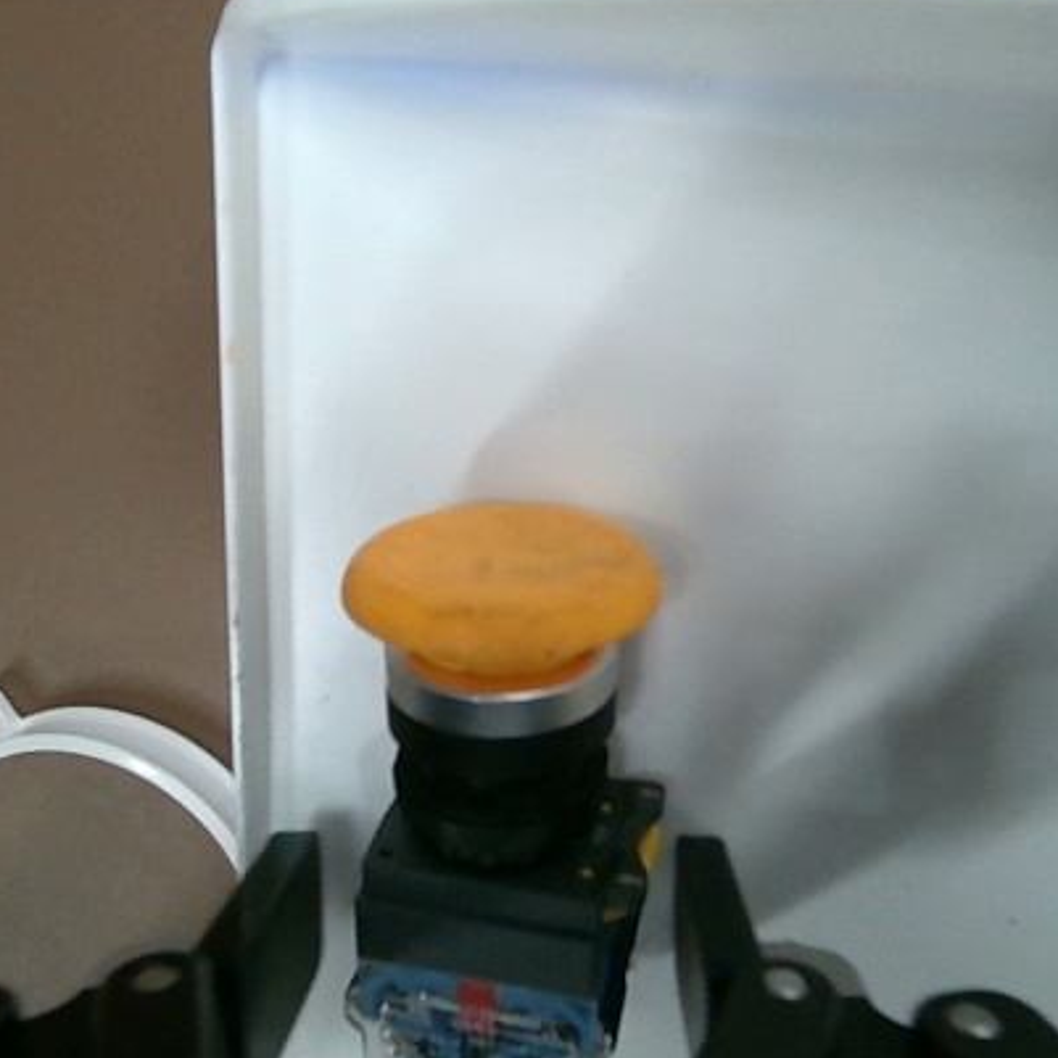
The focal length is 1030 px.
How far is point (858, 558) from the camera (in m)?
0.145
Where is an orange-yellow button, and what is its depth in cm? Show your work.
Position in the image: (489, 587)
Edges: (344, 589), (660, 589)
Apparent size = 660 - 344 = 316 px
Physical size ≈ 4.2 cm
Depth = focal length · physical size / apparent size = 1030 · 4.2 / 316 = 13.7 cm
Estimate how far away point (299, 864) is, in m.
0.149
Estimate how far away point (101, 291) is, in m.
0.374
